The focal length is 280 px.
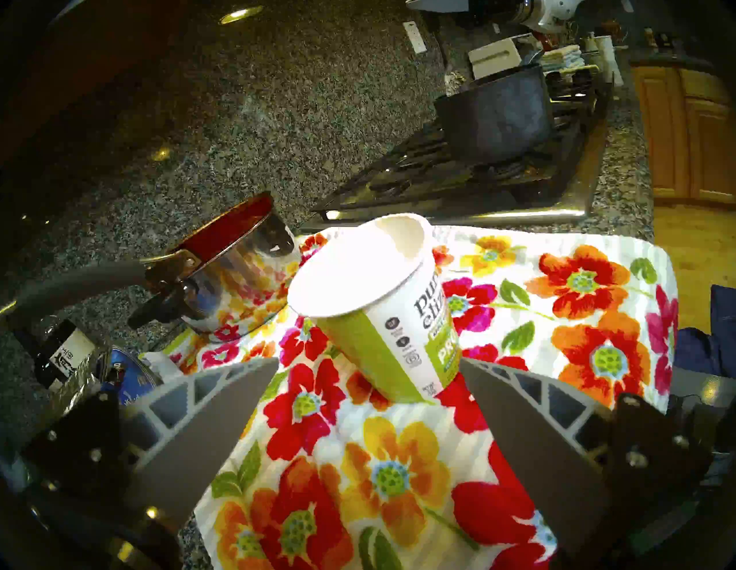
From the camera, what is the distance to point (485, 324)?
195 mm

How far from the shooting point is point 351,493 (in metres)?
0.140

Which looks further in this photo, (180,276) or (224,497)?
(180,276)

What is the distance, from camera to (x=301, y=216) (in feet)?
2.166

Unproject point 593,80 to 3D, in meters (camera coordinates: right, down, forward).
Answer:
(0.558, -0.506, 0.541)

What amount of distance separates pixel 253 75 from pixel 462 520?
2.483 ft

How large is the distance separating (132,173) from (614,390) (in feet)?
2.203

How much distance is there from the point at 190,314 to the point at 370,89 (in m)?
0.757

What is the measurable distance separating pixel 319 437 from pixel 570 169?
37.0 cm

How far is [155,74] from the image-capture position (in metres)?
0.412

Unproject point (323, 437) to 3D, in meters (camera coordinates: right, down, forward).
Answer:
(-0.029, 0.101, 0.178)

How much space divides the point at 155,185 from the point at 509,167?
22.76 inches

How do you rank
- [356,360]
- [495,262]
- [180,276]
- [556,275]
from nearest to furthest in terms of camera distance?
[356,360]
[556,275]
[495,262]
[180,276]

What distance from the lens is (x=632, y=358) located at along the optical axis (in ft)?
0.421

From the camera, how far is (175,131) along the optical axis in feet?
1.510

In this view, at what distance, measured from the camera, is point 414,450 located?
14.8cm

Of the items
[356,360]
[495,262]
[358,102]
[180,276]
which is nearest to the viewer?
[356,360]

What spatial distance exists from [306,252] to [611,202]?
398mm

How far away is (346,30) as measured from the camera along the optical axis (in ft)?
2.165

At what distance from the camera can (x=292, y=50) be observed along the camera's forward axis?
579 mm

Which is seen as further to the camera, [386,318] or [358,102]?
[358,102]

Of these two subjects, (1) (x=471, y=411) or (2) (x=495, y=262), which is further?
(2) (x=495, y=262)

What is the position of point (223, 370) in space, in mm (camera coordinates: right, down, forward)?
(-47, 28, 87)
